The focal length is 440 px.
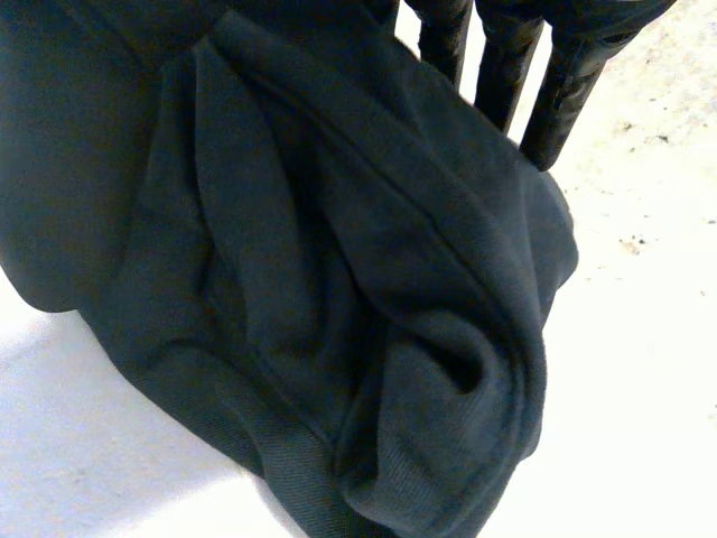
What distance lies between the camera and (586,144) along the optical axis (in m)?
0.539

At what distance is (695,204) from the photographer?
18.96 inches

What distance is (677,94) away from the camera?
0.484m

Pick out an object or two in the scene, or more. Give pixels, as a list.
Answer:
- bunched cloth [315, 281]

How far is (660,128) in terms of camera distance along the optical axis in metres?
0.495

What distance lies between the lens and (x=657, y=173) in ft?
1.640

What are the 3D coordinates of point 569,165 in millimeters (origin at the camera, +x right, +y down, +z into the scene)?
(270, -126, 552)

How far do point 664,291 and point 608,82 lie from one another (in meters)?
0.255

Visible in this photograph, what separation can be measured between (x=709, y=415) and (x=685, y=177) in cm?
26.6

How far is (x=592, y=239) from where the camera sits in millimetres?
543

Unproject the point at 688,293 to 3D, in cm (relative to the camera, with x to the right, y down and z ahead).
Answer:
(37.4, 3.1, 49.0)

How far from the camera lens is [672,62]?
1.588 ft

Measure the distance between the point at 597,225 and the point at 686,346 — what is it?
6.55 inches

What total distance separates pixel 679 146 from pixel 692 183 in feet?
0.143

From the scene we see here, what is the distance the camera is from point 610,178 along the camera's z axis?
20.74 inches
